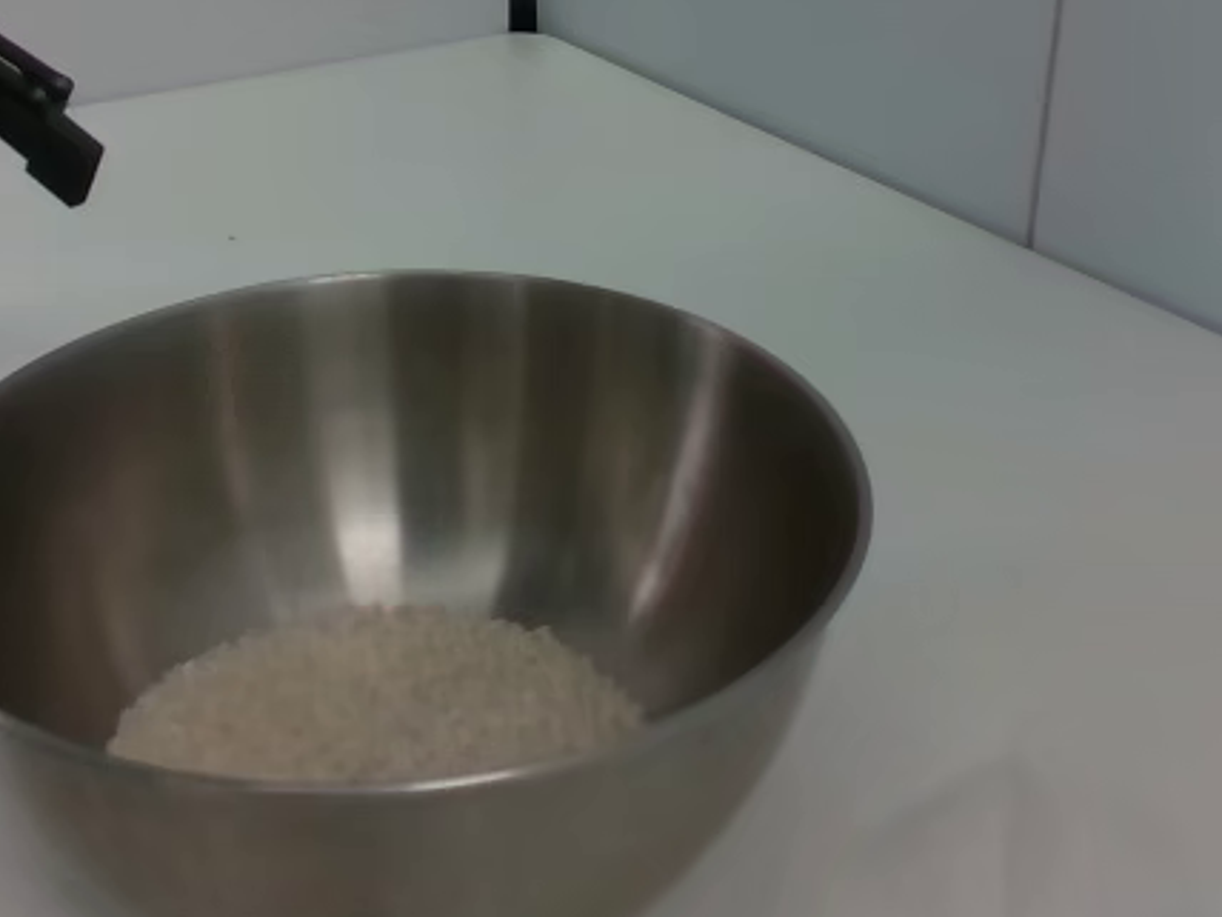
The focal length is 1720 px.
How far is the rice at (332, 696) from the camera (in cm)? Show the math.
Real size ≈ 12.4 cm
Edge pixels: (133, 705), (613, 685)
Size in the image = √((613 - 133)² + (705 - 685)²) = 480 px
Distance = focal length · real size / size in the image = 1720 · 12.4 / 480 = 44.4 cm
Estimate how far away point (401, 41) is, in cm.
98.9
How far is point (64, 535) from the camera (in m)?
0.438
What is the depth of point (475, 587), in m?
0.491
